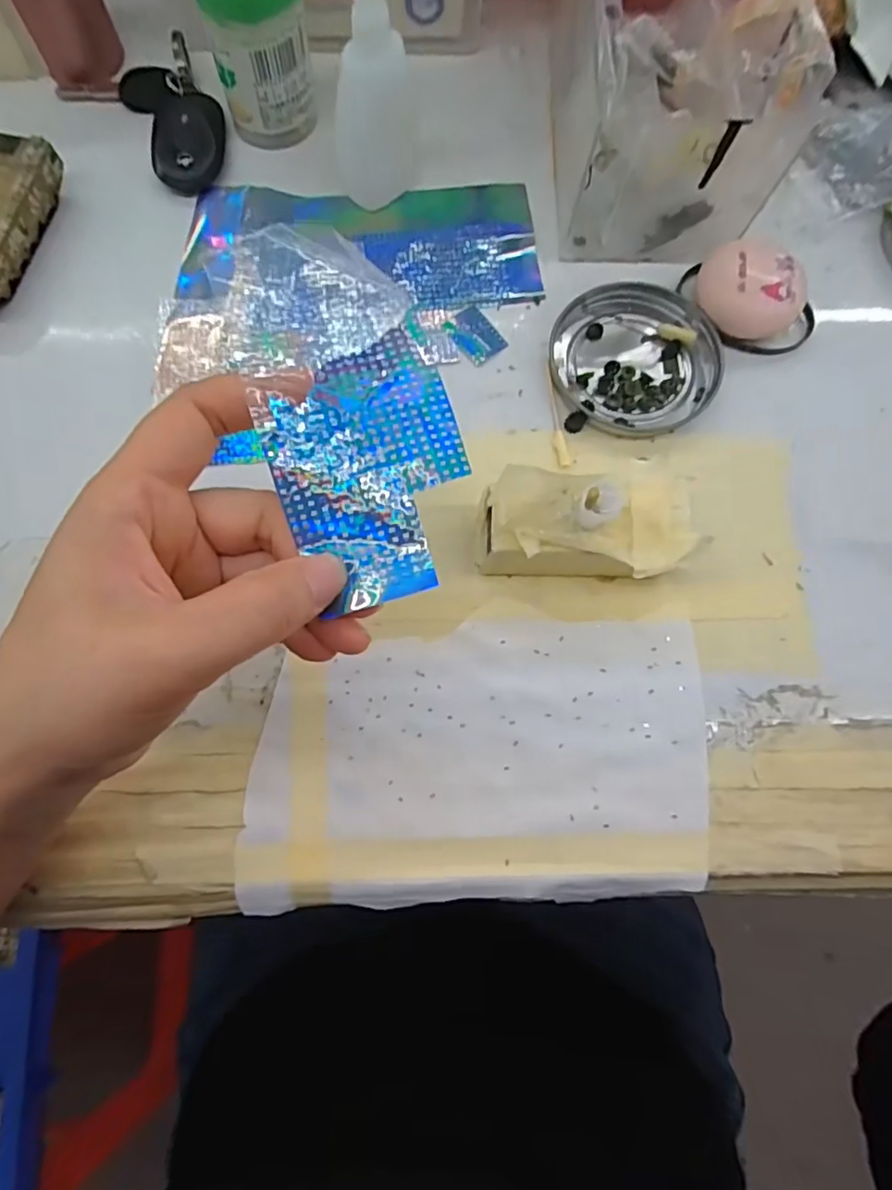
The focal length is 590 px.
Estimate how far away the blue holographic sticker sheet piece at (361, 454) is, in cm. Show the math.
Edge pixels: (333, 360), (421, 592)
True size ≈ 7.6 cm
Size in pixels = √((421 - 333)² + (592 - 360)²) = 248 px
Distance = focal length · true size / size in pixels = 590 · 7.6 / 248 = 18.1 cm
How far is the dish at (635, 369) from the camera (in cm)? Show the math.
Edge pixels: (548, 359), (723, 359)
True size ≈ 8.4 cm
Size in pixels = 723 - 548 = 175 px
Distance = focal length · true size / size in pixels = 590 · 8.4 / 175 = 28.3 cm
